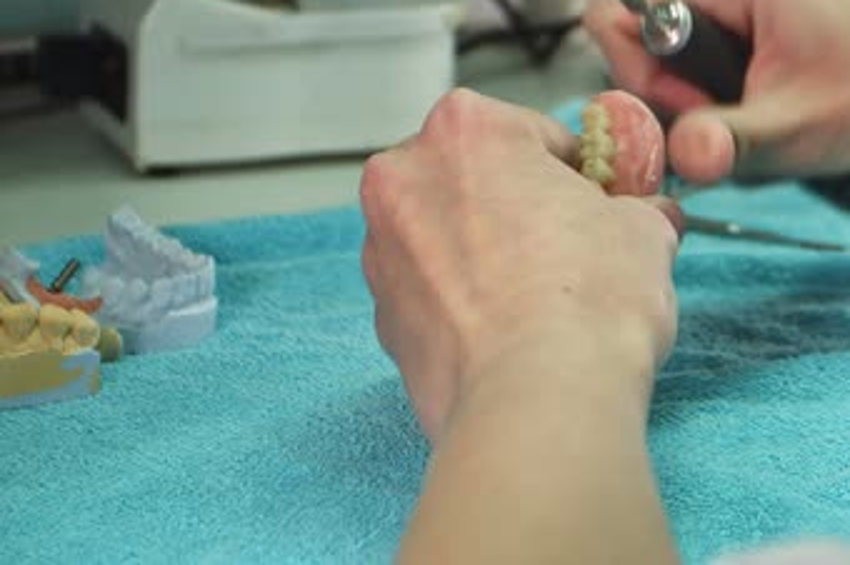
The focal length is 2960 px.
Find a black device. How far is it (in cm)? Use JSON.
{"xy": [726, 86], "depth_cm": 111.4}
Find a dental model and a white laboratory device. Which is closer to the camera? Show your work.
Dental model: at (153, 286), depth ≈ 101.7 cm
White laboratory device: at (263, 63), depth ≈ 120.8 cm
Compare the depths: 101.7 < 120.8
Closer to the camera: dental model
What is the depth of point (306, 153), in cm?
122.3
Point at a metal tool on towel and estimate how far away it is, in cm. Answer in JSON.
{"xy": [758, 236], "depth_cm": 118.5}
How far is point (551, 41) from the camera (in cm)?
140.3
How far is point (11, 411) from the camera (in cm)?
95.6
